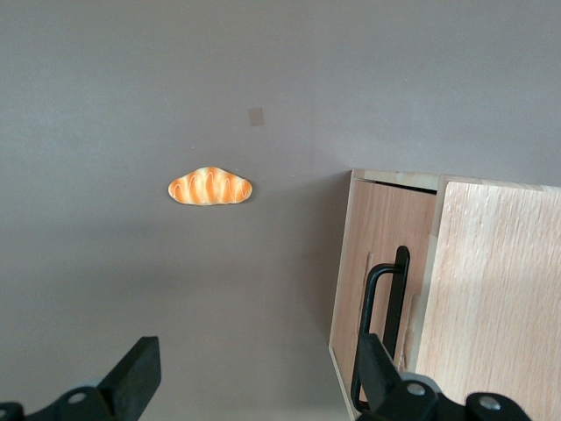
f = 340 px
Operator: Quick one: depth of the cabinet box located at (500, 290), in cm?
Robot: 29
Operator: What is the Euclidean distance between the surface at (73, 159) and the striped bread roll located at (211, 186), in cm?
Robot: 25
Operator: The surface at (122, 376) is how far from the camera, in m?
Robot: 0.11
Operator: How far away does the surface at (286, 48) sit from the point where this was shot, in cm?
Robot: 56
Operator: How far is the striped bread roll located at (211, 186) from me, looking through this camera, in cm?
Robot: 55
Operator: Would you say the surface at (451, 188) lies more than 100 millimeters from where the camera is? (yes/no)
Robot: yes
